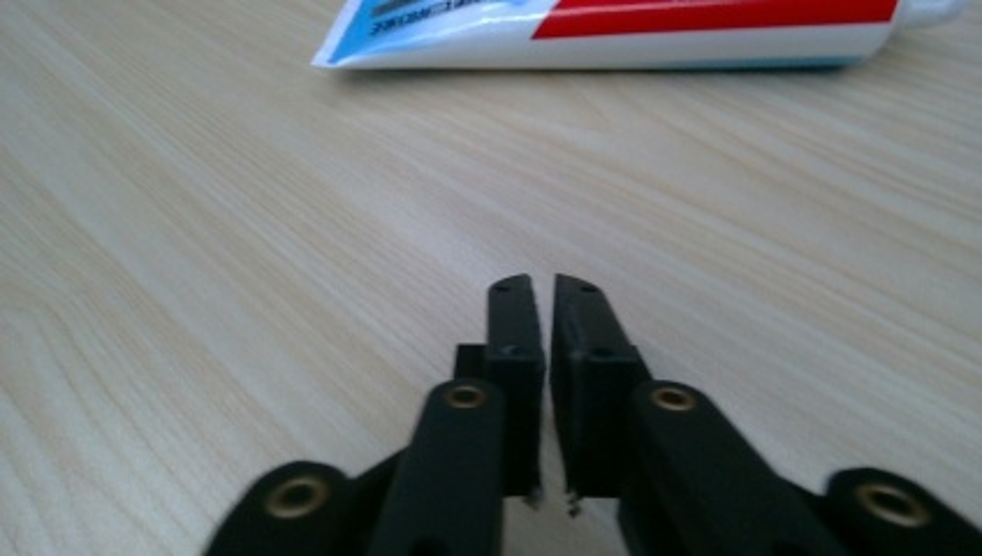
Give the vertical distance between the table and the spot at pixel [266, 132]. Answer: 0 millimeters
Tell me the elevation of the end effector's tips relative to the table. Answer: 20 millimeters
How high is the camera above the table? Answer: 121 millimeters
